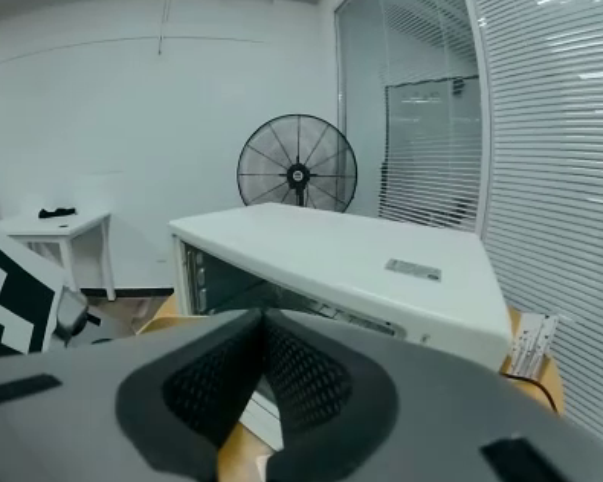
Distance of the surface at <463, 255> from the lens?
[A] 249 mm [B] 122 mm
A

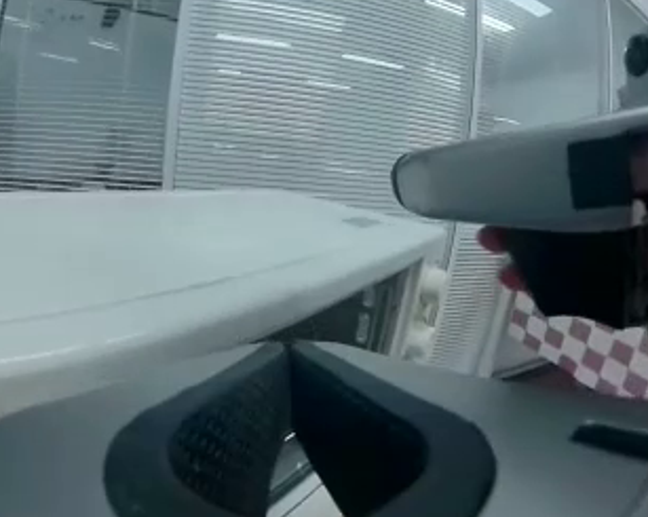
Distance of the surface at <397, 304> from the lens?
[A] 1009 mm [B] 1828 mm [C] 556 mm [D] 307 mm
D

